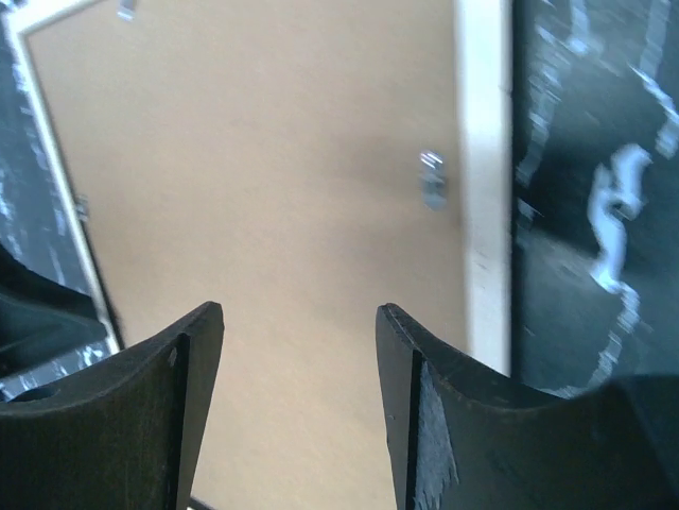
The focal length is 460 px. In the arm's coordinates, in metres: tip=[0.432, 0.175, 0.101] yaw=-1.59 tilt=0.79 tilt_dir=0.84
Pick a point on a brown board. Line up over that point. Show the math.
Brown board: at (248, 114)
Where the gripper would land: (405, 245)
Gap right in the picture ≈ -0.090 m
Gap up in the picture ≈ 0.052 m
Picture right, in the arm's axes = (cos(yaw), sin(yaw)) = (cos(-1.59), sin(-1.59)) = (-0.019, -1.000)
Picture up, in the arm's axes = (-sin(yaw), cos(yaw)) = (1.000, -0.019)
Move = gap right · picture right + gap up · picture up = -0.090 · (-0.019, -1.000) + 0.052 · (1.000, -0.019) = (0.054, 0.089) m
New position = tip + move = (0.432, 0.175) + (0.054, 0.089) = (0.486, 0.264) m
Distance to move = √(0.054² + 0.089²) = 0.104 m
Lined up already (within 0.02 m)? 0.104 ≥ 0.02, so no
